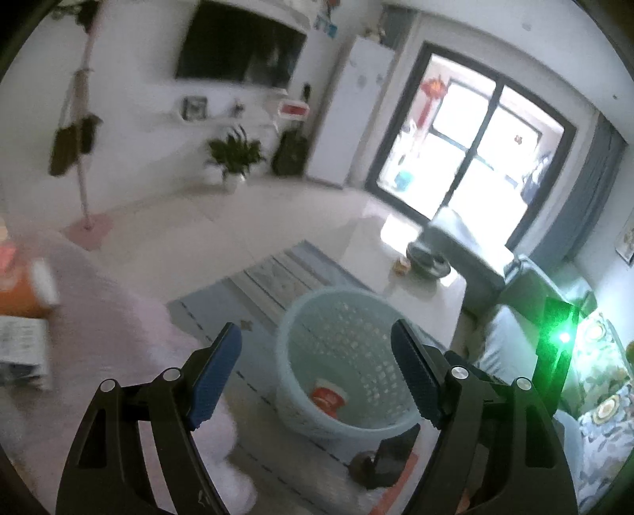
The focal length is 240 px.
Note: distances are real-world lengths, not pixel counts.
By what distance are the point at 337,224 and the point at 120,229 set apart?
1640 millimetres

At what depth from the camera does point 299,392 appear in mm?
255

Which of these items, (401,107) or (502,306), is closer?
(502,306)

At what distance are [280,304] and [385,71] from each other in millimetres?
2452

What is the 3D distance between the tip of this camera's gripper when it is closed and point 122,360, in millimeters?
171

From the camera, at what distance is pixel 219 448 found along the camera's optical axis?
163mm

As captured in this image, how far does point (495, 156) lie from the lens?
195.8 cm

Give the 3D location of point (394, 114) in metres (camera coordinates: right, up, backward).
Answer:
(0.908, 1.747, -2.406)

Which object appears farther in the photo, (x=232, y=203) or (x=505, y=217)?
(x=505, y=217)

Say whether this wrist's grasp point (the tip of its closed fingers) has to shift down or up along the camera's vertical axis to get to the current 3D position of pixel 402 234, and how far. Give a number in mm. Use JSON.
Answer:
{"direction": "up", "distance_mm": 197}

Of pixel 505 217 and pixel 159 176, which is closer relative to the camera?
pixel 159 176

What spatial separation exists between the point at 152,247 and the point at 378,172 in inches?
102.15

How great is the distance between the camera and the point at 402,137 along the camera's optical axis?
271.7 cm

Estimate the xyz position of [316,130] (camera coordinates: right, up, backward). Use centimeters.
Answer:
(-0.9, 140.8, -233.4)

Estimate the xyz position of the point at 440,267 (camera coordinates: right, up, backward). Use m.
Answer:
(0.603, -0.023, -1.091)

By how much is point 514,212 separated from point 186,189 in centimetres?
324.5

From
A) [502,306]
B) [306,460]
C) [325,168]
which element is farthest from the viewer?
[325,168]

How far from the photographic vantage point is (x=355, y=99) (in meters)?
2.019

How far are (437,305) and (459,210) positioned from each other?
81.30 inches

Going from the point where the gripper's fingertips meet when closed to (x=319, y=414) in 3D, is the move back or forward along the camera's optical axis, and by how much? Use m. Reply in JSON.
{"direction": "forward", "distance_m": 0.112}

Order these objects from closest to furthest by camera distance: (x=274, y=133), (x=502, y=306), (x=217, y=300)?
(x=217, y=300)
(x=502, y=306)
(x=274, y=133)

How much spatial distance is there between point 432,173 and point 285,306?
2715mm

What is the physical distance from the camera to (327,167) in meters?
2.509

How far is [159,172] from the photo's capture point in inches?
56.40

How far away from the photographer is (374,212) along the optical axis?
8.166 ft

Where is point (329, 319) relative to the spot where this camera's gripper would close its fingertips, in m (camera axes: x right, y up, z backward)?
(0.022, -0.070, -0.313)

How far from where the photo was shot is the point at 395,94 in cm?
220.5
